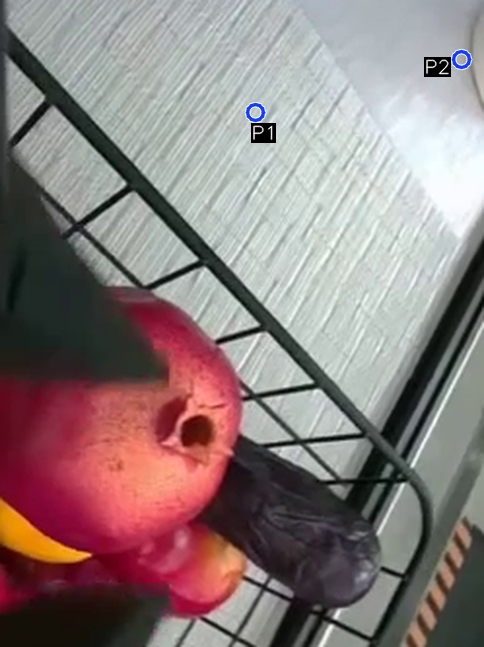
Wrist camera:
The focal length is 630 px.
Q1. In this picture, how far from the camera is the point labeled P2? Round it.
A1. 47 centimeters

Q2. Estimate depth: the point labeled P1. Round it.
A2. 36 centimeters

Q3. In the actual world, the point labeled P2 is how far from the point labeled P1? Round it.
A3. 19 centimeters

